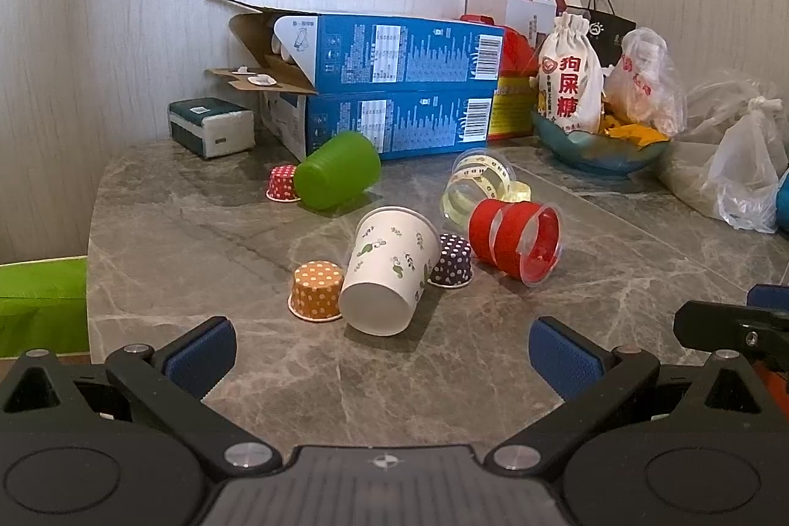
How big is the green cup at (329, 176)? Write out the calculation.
Physical size ≈ 10.2 cm
Edge pixels: (300, 198), (373, 146)
Size in the image = √((373 − 300)² + (198 − 146)²) = 90 px
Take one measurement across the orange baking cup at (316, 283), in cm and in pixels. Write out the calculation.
Physical size ≈ 4.8 cm
Edge pixels: (313, 321), (318, 261)
Size in the image = √((318 − 313)² + (321 − 261)²) = 60 px
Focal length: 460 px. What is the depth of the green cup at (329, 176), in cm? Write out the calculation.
Depth = focal length × physical size ÷ size in the image = 460 × 10.2 ÷ 90 = 52.1 cm
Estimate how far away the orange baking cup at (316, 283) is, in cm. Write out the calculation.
Depth = focal length × physical size ÷ size in the image = 460 × 4.8 ÷ 60 = 36.8 cm
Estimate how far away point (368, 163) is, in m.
0.52
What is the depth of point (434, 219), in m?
0.50
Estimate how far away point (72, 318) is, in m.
0.39
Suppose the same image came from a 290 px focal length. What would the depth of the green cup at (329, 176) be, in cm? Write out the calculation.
Depth = focal length × physical size ÷ size in the image = 290 × 10.2 ÷ 90 = 32.9 cm
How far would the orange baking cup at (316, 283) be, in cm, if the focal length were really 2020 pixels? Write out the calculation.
Depth = focal length × physical size ÷ size in the image = 2020 × 4.8 ÷ 60 = 161.6 cm
